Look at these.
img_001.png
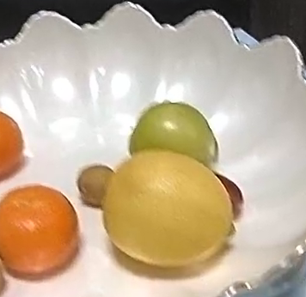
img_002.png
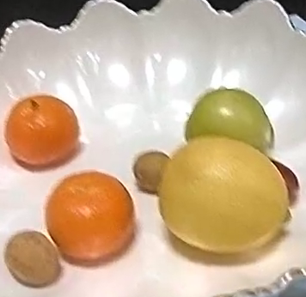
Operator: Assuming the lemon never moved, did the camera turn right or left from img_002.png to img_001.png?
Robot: right
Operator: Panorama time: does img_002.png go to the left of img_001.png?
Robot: yes
